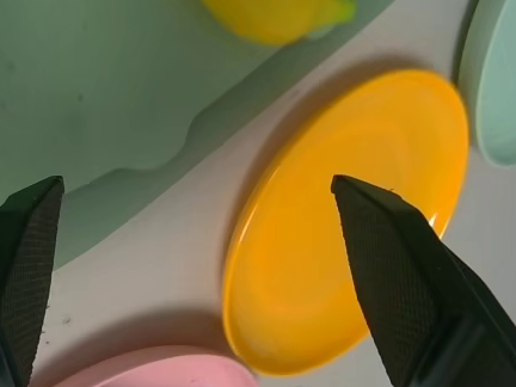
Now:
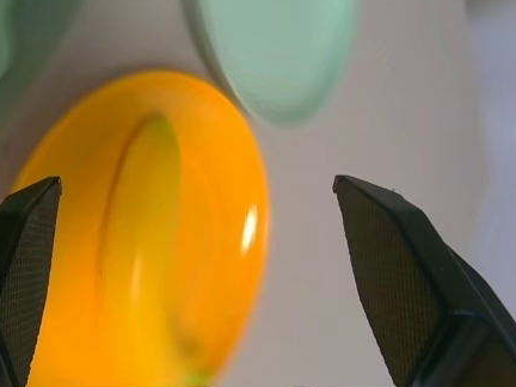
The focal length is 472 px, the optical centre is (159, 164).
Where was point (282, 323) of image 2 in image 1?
hidden
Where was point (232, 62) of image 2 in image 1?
[483, 89]
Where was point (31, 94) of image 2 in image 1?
[330, 63]
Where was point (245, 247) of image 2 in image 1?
hidden
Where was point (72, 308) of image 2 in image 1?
[281, 253]
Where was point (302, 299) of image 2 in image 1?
hidden
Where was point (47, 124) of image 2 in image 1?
[329, 92]
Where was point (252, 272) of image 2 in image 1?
hidden
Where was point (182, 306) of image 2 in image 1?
[348, 290]
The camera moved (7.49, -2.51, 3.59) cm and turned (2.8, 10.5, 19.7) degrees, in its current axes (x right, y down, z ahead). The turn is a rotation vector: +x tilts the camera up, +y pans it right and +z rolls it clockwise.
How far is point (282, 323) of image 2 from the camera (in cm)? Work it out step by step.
In image 1: hidden, so can't triangulate
Depth by eye ≈ 36.1 cm
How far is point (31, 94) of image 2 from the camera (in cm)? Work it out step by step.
In image 1: (330, 63)
Lens distortion: small
Without the rotation = (330, 63) rotated by (-2.8, -10.5, -19.7) degrees = (200, 55)
Shift in x = 200 - 31 = 169 px
Pixels from centre = 200 - 159 = 41 px
Depth = (focal length * move right - pixels from centre * move ahead) / shift = (472 * 7.49 - 41 * 3.59) / 169 = (3535.28 - 147.19) / 169 = 3388.09 / 169 = 20.0 cm
